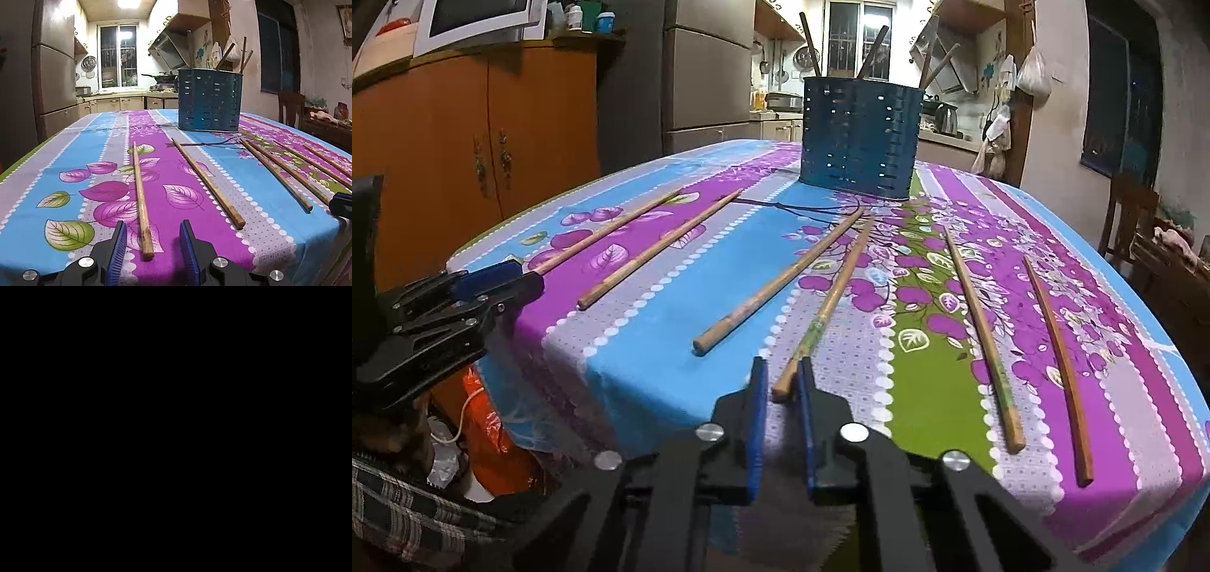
<question>Quick sanity check: the blue perforated holder at pixel column 209, row 102 more than 770mm out from the camera?</question>
<answer>nope</answer>
<question>Now determine: the surface at column 98, row 41 or the wooden chair at pixel column 291, row 108, which is farther from the camera?</question>
<answer>surface at column 98, row 41</answer>
<question>If you measured from the camera, how much farther would the surface at column 181, row 111 be than the surface at column 132, row 193 in mm? Just the number.</question>
<answer>269</answer>
<question>In this photo, does the surface at column 237, row 115 lie less than 740mm from the point the shot was taken from?</question>
<answer>yep</answer>
<question>Given the surface at column 130, row 208 and the surface at column 181, row 33, return the one closer to the camera.</question>
<answer>surface at column 130, row 208</answer>
